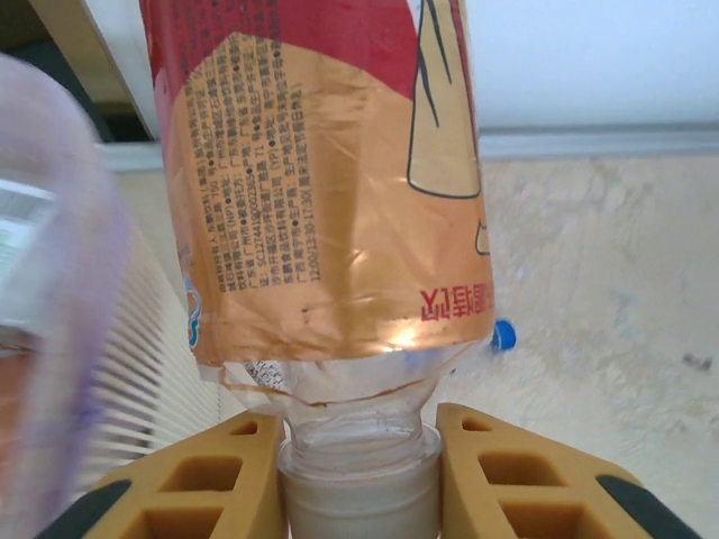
Query: What depth would a depth sensor at the camera report for the point at (207, 30)?
Result: 6 centimetres
Query: For this image, is the camera closer to the point at (444, 390) or not, when compared with the orange-labelled bottle seen at (326, 191)? Reply YES or NO.
Result: NO
Query: Tell me whether the point at (311, 314) is closer to the camera than the point at (706, 401). Reply YES or NO.
Result: YES
Query: Give an estimate of the distance between the point at (311, 314) and the point at (444, 390).
Result: 38 centimetres
